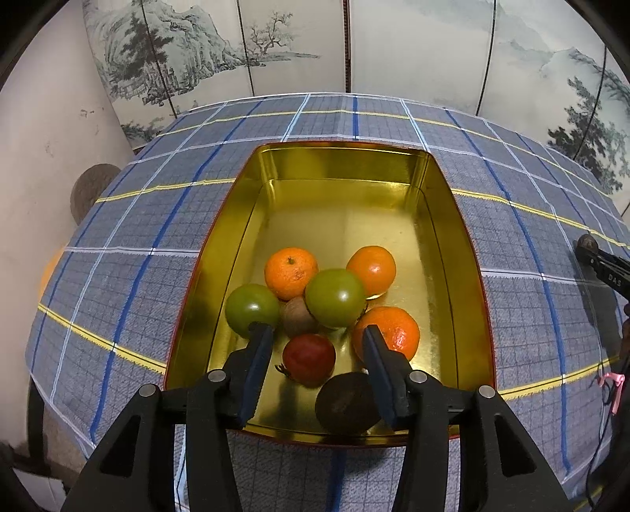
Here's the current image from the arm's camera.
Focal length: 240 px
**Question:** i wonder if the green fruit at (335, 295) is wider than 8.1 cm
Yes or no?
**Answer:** no

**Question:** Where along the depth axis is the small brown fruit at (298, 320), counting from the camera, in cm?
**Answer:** 14.4 cm

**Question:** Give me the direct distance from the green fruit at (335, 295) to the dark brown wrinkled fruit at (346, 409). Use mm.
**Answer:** 63 mm

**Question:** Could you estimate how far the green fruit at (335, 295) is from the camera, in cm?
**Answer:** 13.2 cm

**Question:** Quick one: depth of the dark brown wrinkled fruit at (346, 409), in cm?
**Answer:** 10.9 cm

